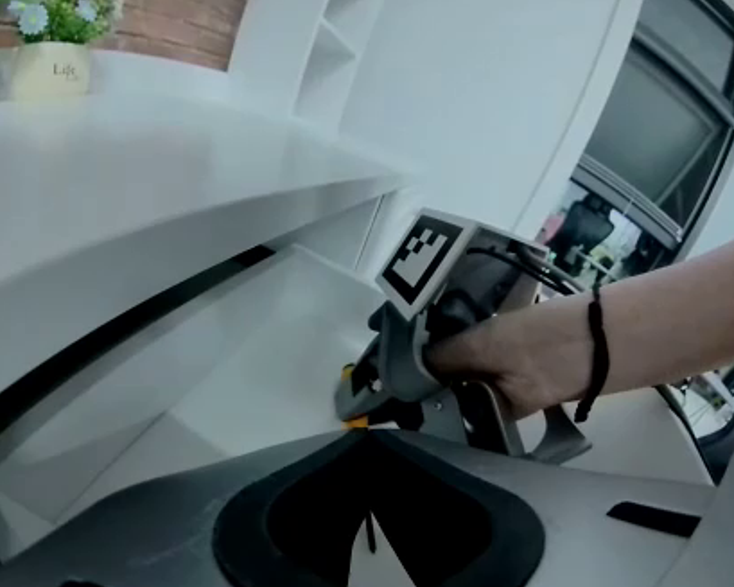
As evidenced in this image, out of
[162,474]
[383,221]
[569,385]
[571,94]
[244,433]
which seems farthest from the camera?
[571,94]

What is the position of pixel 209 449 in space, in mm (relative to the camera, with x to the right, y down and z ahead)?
(-121, 120, 174)

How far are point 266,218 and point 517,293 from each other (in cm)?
17.4

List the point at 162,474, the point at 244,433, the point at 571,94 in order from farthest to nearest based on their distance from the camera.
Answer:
the point at 571,94, the point at 244,433, the point at 162,474

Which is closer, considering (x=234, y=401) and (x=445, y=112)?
(x=234, y=401)

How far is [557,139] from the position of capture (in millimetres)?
861

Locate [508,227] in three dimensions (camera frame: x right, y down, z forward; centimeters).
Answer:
(59.8, -28.2, 106.3)

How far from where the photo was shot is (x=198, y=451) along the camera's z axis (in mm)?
169

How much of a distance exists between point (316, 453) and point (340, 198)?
10.7 cm

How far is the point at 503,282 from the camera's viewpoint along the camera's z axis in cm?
18.0

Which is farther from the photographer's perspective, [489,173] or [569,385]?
[489,173]

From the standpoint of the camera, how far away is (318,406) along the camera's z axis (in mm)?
245

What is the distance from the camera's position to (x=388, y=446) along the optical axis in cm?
9.1

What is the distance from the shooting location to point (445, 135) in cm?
96.5

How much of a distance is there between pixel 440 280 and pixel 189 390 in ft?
0.728

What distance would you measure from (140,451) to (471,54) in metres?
1.331

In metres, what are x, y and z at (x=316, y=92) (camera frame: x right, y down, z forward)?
(-0.158, -0.643, 0.748)

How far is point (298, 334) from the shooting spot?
311 mm

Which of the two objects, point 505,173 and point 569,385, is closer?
point 569,385

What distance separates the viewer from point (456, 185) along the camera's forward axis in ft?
3.428

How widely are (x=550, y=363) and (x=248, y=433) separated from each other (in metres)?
0.220

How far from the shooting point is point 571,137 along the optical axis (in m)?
0.840

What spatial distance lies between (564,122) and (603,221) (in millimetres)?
826
